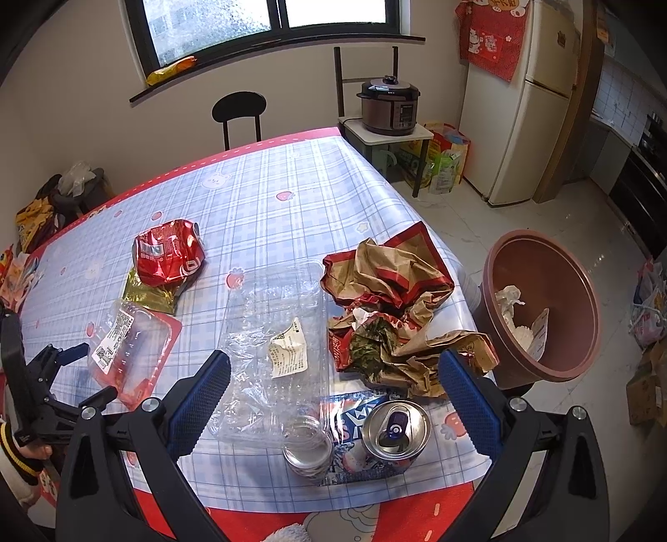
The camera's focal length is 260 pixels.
Which one is farther, camera-wise: pixel column 483, row 330 or pixel column 473, row 257?
pixel column 473, row 257

What's the range from the camera to pixel column 213, row 308 in centimeters?
28.6 cm

In terms of distance from the camera, does pixel column 457, row 463 exceed pixel column 542, row 309? Write 1 for yes and 0 for no.
0

whether pixel column 281, row 248 is farther from the viewer than pixel column 353, row 130
Write 1 for yes and 0 for no.
0

Pixel column 281, row 248 from pixel column 213, row 308, distance in centimeters?
11.5 cm

Any idea how far pixel column 457, row 463 is from pixel column 542, row 309 in centimeters?
41.7 cm

